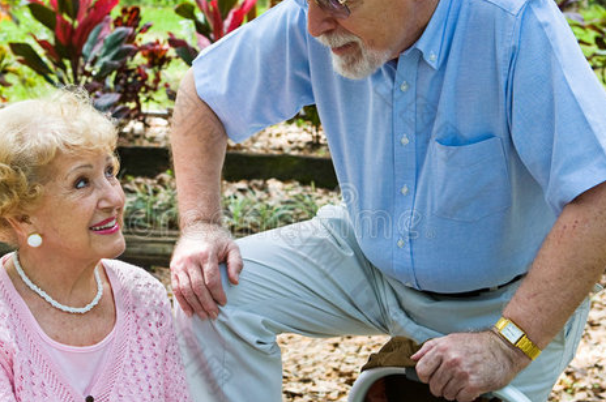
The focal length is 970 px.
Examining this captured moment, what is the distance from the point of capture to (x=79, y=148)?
189cm

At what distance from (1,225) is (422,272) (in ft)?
3.05

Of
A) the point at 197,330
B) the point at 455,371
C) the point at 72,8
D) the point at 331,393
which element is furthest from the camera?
the point at 72,8

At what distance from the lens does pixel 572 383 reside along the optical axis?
343 cm

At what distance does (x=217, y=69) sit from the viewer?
8.19 ft

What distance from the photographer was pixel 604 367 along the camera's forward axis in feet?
11.6

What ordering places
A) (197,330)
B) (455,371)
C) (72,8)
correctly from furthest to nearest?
(72,8) > (197,330) > (455,371)

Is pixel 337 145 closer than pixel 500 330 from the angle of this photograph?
No

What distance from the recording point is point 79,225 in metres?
1.89

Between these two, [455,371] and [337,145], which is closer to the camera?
[455,371]

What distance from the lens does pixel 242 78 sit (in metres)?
2.49

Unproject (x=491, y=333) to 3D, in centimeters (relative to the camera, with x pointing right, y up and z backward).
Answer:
(37, -26, -191)

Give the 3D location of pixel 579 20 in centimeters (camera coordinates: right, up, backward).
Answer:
(160, 105, -567)

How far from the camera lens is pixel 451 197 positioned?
215 cm

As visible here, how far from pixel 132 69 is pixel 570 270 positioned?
3695 mm

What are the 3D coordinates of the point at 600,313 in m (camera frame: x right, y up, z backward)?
(1.20, -0.46, -3.95)

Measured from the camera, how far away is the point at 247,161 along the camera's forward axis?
531cm

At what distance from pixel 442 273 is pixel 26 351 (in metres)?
0.93

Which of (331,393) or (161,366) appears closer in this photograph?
(161,366)

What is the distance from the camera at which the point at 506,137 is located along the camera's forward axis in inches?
82.4

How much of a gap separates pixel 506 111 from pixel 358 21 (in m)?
0.37

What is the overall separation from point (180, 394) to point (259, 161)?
3.32m

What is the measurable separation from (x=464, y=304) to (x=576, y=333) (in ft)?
0.96
